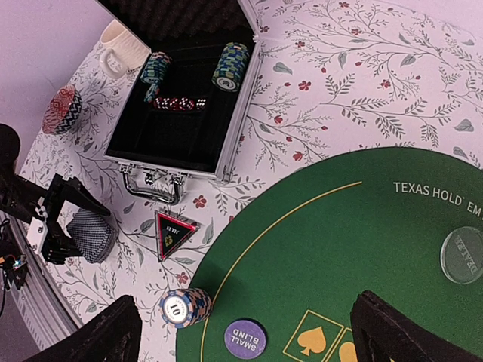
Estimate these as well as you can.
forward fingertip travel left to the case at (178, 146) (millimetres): 265
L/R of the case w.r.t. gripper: left
